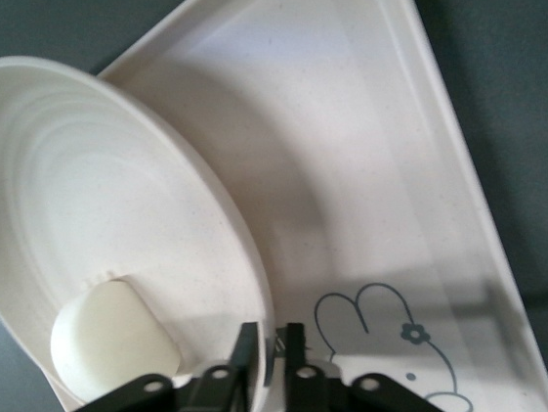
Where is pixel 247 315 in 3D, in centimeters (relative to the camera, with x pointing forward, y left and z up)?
(17.2, 1.2, -5.0)

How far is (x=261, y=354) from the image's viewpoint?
15.2 cm

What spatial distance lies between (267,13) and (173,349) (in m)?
0.167

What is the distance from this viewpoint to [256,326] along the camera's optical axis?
0.158 meters

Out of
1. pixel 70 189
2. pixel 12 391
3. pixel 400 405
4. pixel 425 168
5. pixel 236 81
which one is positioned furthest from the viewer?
pixel 12 391

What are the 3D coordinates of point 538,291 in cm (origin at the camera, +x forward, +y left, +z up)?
(11.8, -8.6, -2.8)

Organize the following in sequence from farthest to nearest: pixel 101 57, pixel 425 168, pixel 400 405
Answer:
1. pixel 101 57
2. pixel 425 168
3. pixel 400 405

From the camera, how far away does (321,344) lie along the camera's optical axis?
159mm

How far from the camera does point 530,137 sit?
10.7 cm

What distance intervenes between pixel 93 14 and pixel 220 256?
11.7 centimetres

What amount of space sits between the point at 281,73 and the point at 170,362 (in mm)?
155

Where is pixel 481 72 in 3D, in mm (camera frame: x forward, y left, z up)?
(108, -60, 39)

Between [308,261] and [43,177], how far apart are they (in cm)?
15.0

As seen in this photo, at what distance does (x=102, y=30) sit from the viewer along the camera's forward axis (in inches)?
6.54

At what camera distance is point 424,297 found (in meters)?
0.133

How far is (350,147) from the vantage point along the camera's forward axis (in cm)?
12.9

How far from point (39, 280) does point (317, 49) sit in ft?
0.700

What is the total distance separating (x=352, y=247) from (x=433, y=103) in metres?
0.057

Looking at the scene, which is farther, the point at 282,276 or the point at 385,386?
the point at 282,276

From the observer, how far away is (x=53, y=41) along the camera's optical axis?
0.181 meters

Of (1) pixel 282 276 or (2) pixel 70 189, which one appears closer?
(1) pixel 282 276

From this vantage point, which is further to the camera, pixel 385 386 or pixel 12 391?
pixel 12 391

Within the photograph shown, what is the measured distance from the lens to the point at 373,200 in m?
0.131
